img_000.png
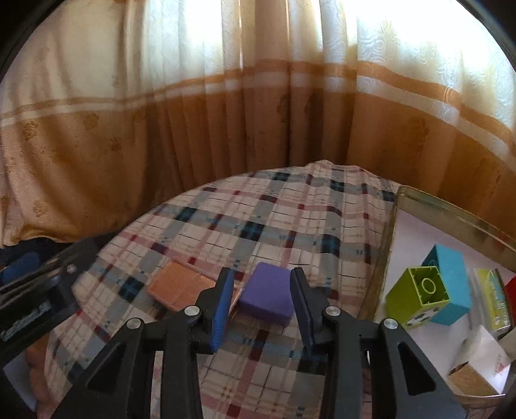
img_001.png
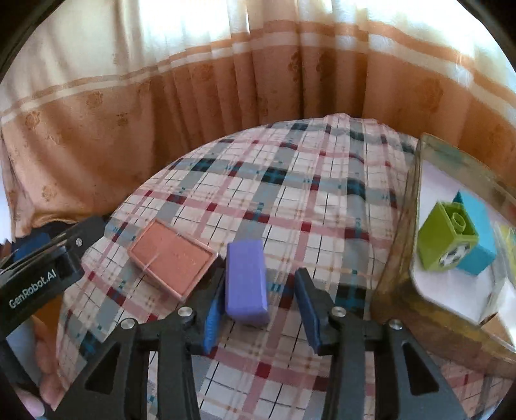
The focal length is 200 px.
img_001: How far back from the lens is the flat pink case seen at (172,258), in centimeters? 12.9 centimetres
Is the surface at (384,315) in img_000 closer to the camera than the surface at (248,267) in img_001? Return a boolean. False
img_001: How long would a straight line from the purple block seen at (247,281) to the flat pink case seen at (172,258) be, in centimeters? 6.9 centimetres
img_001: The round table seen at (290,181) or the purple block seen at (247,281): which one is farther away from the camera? The round table
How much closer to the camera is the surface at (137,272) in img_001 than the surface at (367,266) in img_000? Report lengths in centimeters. 3.0 centimetres
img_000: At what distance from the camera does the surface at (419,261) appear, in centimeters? 15.1 centimetres
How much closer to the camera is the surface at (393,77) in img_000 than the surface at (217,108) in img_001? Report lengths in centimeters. 41.3 centimetres
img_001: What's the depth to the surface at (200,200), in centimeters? 17.9 centimetres
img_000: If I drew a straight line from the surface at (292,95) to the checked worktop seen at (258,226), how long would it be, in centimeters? 35.6 centimetres
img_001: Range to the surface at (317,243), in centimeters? 14.4 centimetres
